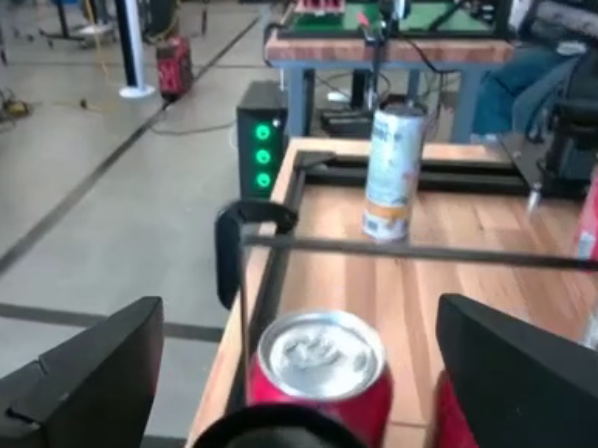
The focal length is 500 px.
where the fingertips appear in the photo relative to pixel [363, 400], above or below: above
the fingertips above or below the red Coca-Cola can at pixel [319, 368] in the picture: above
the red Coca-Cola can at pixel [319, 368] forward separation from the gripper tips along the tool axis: 3 inches
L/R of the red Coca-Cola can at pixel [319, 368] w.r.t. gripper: right
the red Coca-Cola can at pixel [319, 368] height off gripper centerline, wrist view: down: 3 inches
